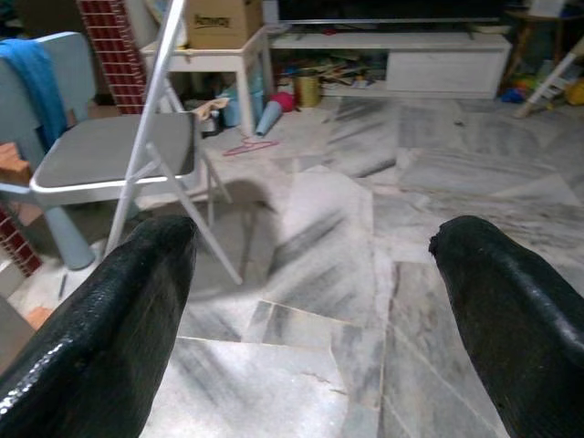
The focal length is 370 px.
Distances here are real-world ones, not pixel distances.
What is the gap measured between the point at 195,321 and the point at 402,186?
2.875ft

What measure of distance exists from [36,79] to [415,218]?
1143 mm

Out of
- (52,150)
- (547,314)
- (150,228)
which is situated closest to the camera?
(547,314)

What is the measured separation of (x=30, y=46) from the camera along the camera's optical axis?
35.04 inches

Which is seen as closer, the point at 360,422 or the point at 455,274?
the point at 455,274

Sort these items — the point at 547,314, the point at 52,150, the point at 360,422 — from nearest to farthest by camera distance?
the point at 547,314 < the point at 360,422 < the point at 52,150

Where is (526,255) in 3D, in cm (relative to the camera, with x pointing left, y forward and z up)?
(-4.7, 7.4, -0.8)

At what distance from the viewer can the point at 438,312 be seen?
0.969 metres

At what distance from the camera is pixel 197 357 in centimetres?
91.3

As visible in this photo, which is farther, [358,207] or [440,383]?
[358,207]

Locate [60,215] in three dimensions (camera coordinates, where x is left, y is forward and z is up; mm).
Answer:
(678, 1099, -1)

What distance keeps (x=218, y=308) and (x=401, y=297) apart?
496 mm

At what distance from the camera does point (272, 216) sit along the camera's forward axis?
51.45 inches

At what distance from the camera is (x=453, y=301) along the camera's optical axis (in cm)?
9.4

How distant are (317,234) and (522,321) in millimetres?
1157

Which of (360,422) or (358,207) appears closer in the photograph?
(360,422)

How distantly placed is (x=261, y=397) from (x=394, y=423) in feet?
0.946

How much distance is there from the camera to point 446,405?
79.6 cm

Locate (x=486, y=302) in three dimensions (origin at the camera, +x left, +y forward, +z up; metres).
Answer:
(-0.040, 0.076, -0.018)

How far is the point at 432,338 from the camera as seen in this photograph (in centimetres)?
91.3

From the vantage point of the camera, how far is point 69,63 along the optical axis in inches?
40.14

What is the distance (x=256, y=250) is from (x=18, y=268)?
717 millimetres

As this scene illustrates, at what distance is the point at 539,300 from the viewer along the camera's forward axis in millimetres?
64
